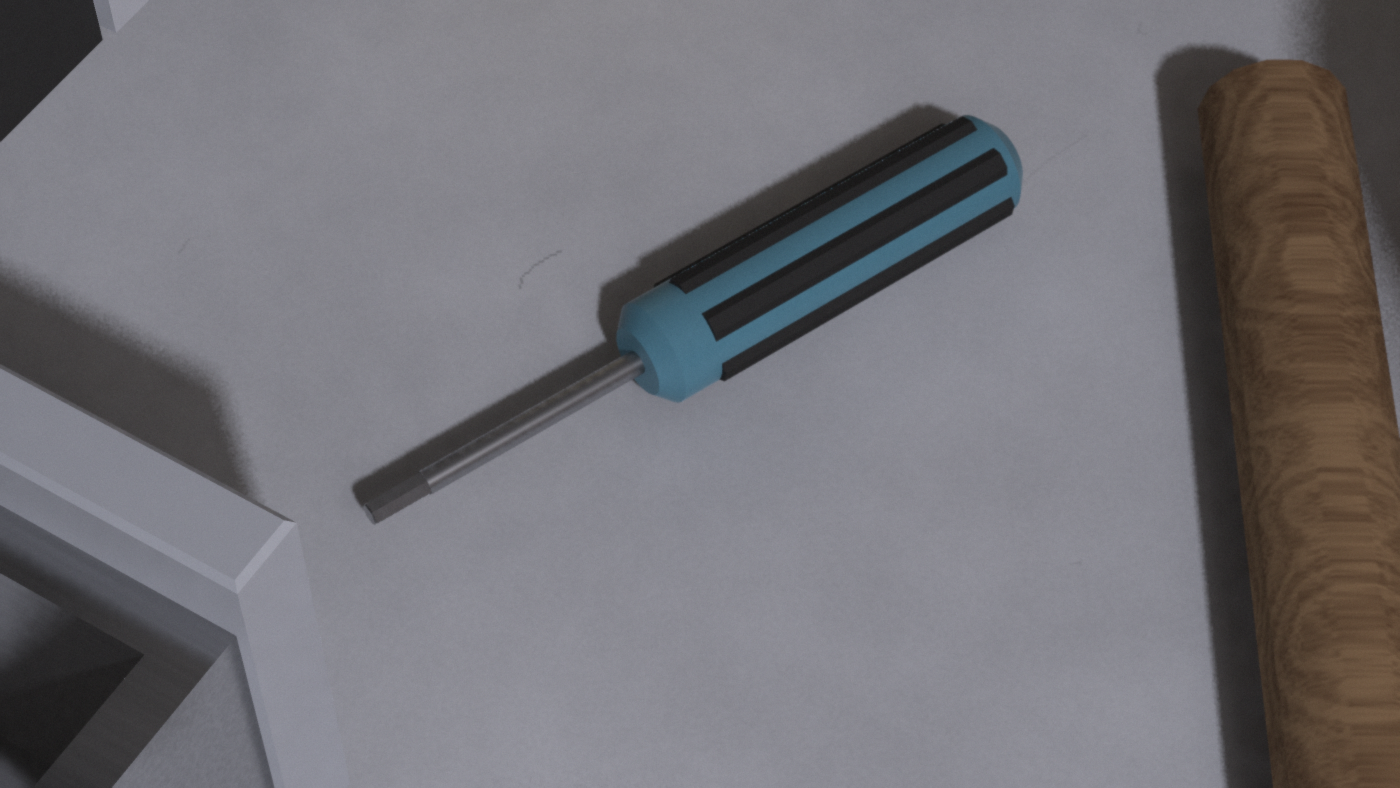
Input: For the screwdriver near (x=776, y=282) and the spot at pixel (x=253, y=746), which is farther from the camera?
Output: screwdriver near (x=776, y=282)
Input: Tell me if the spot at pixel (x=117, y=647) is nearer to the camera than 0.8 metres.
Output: Yes.
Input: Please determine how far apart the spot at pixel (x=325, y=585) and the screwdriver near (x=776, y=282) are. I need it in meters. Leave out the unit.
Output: 0.084
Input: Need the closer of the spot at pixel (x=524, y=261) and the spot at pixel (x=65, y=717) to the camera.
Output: spot at pixel (x=65, y=717)
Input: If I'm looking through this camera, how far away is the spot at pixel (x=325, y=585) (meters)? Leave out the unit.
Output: 0.427
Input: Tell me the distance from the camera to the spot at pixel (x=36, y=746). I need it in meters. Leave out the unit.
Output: 0.392
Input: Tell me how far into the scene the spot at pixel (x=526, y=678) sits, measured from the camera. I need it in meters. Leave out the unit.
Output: 0.417
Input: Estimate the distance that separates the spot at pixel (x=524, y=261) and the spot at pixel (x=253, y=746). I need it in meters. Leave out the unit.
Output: 0.125
